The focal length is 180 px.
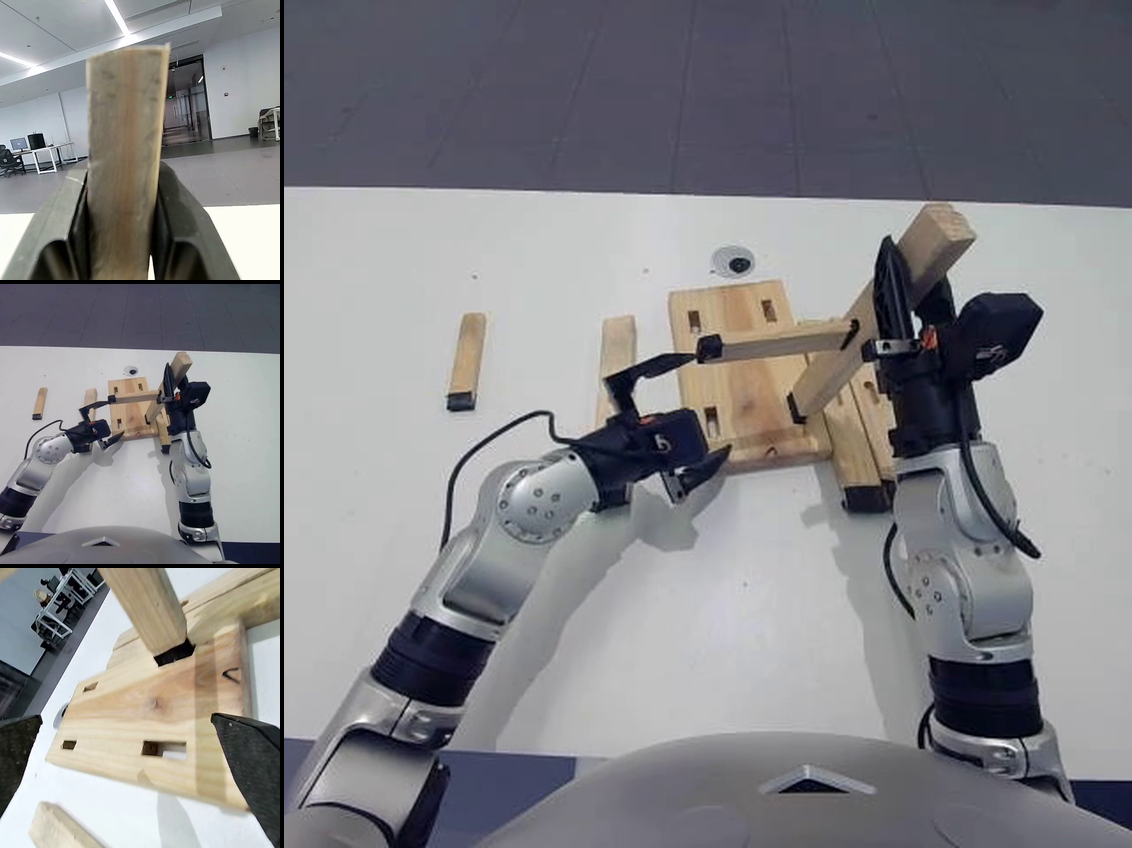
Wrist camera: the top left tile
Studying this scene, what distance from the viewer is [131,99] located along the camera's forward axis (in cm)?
5.9

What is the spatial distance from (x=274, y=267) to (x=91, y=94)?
315mm

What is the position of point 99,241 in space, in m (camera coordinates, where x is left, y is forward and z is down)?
(0.015, 0.062, 0.037)

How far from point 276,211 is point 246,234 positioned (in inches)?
3.89

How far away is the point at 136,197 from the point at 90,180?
1.7 cm

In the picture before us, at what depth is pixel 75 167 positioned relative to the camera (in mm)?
72

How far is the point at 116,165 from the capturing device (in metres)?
0.059

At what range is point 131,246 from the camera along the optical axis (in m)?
0.062

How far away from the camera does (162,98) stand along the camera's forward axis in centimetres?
6.3

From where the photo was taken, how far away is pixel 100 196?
2.36 inches

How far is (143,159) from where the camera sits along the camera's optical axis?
2.37 inches

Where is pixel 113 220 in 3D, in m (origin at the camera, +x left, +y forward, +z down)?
(0.009, 0.061, 0.028)

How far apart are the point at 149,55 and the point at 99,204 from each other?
0.052 meters

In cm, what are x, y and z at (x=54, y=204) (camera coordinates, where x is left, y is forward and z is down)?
(2.9, 5.7, 2.2)

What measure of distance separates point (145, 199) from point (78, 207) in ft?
0.076

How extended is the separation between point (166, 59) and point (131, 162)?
3.6 cm

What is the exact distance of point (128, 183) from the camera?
6.0cm

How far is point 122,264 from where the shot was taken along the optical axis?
0.208ft
